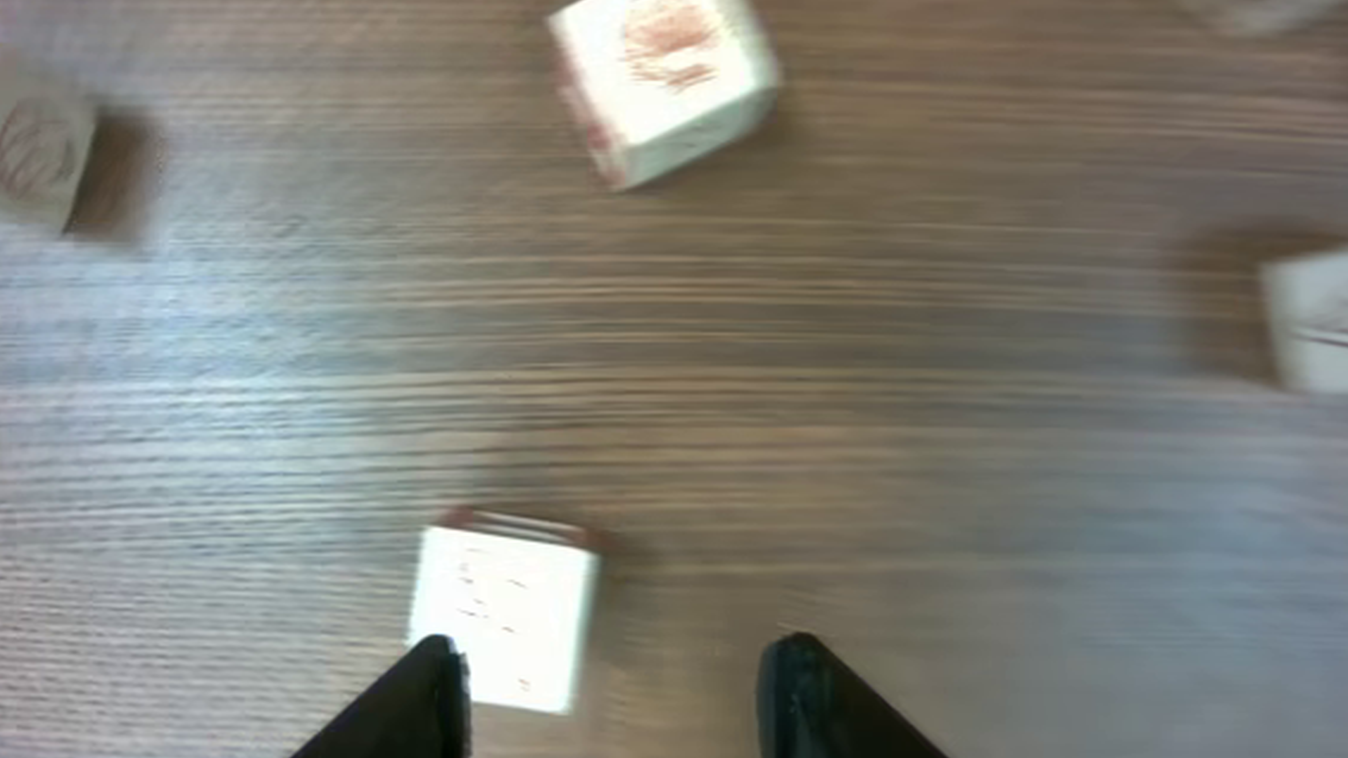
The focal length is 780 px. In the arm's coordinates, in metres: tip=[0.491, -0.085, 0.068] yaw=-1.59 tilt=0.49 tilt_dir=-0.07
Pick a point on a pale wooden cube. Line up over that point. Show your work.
Pale wooden cube: pixel (1325, 291)
Where the gripper would land: (611, 564)
Offset right in the image: about 0.155 m
Offset up in the image: about 0.062 m
Image right, in the arm's axes = (cos(yaw), sin(yaw)) = (cos(-1.59), sin(-1.59)) = (-0.019, -1.000)
Image up, in the arm's axes = (-sin(yaw), cos(yaw)) = (1.000, -0.019)
Move = offset right * image right + offset up * image up = 0.155 * (-0.019, -1.000) + 0.062 * (1.000, -0.019) = (0.059, -0.156) m
Goal = tip + move = (0.491, -0.085) + (0.059, -0.156) = (0.550, -0.241) m
Distance to move = sqrt(0.059^2 + (-0.156)^2) = 0.167 m
Already lined up (within 0.02 m)? 0.167 >= 0.02, so no
